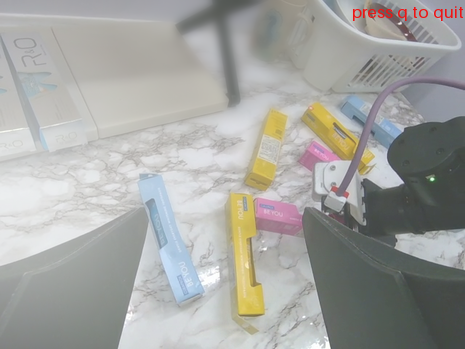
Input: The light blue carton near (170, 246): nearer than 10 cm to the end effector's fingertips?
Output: No.
